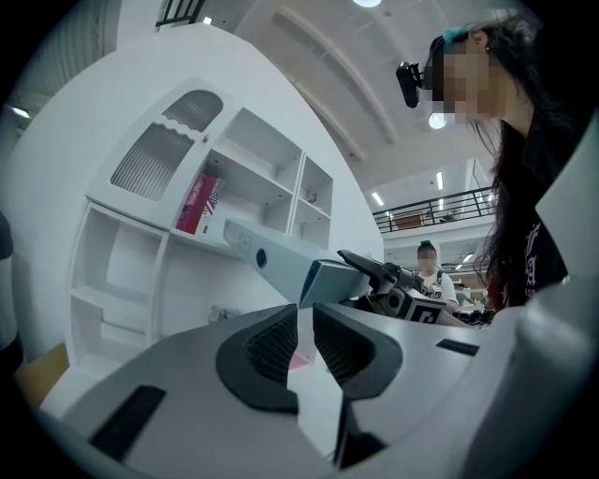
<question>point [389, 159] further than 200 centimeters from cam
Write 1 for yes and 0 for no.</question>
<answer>1</answer>
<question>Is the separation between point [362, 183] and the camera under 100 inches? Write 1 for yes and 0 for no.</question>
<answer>0</answer>
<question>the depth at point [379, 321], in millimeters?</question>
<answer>About 73 millimeters</answer>
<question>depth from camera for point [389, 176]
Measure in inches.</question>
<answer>About 179.5 inches</answer>
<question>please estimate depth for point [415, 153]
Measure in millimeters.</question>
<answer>About 3786 millimeters</answer>
